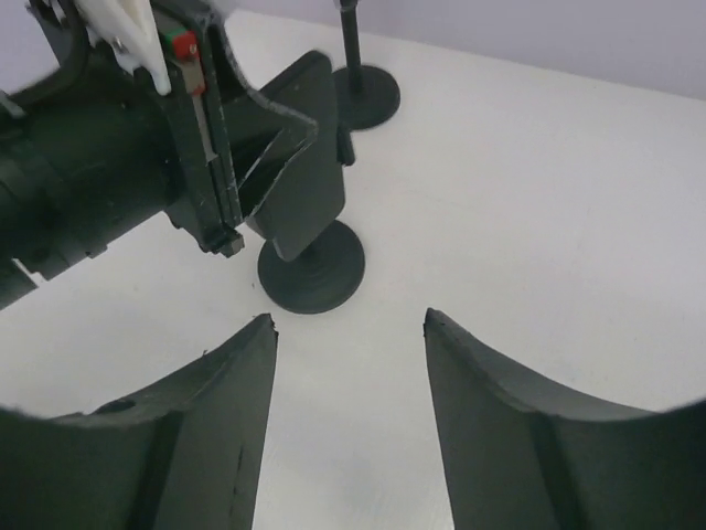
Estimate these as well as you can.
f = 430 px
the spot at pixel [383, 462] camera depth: 36.0 cm
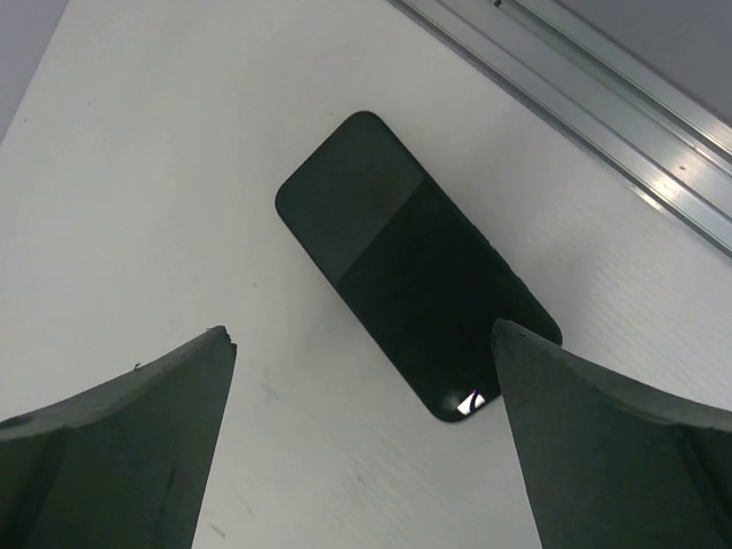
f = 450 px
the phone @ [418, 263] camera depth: 21.1 cm
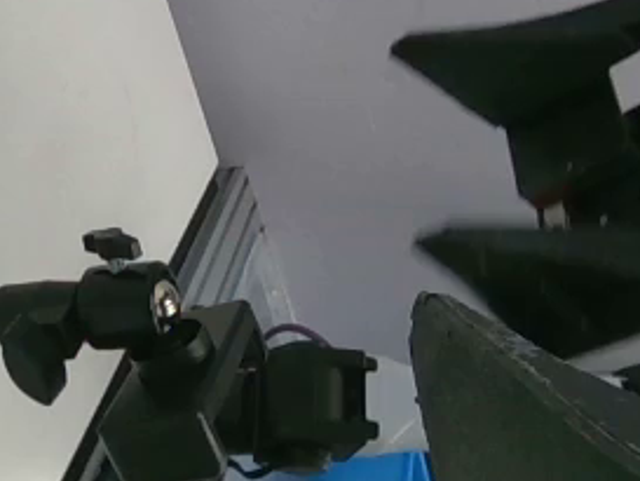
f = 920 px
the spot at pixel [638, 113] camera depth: 39.5 cm
